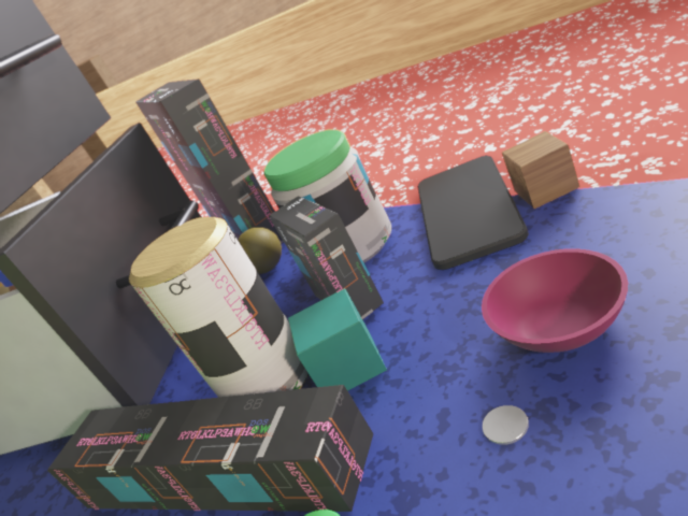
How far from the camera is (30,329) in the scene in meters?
0.395

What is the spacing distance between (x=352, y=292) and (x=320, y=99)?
2.080 ft

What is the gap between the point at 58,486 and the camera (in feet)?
1.386

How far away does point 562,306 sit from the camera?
34.5 cm

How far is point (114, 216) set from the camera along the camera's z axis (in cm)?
46.5

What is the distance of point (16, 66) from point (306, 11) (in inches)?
23.59

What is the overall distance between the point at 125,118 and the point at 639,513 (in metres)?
1.190

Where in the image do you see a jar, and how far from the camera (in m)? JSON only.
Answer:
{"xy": [331, 186], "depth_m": 0.450}

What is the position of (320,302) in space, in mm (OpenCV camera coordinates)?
(-15, 29, 387)

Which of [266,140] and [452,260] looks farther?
[266,140]

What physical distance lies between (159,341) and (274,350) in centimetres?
14.2

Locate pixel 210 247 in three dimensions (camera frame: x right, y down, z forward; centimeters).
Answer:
(-7.6, -0.6, 33.6)

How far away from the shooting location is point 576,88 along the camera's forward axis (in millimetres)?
588

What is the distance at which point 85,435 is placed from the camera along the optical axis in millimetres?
380

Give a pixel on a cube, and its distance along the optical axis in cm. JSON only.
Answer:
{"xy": [541, 169], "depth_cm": 43.1}

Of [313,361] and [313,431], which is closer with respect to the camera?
[313,431]

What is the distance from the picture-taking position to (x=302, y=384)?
389 millimetres

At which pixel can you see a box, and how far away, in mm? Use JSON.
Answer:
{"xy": [208, 155], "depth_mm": 530}

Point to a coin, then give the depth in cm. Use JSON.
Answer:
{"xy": [505, 425], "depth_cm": 29.8}

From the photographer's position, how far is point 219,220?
1.181 ft

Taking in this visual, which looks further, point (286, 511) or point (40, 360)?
point (40, 360)
